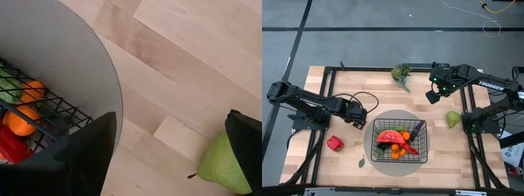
How far past the fingertips, in the pointing direction, is the green pear at (223, 166)? 9.9 centimeters
I'm aiming for the green pear at (223, 166): left or right from here? right
wrist view, fingers at the green pear at (223, 166), up or down? down
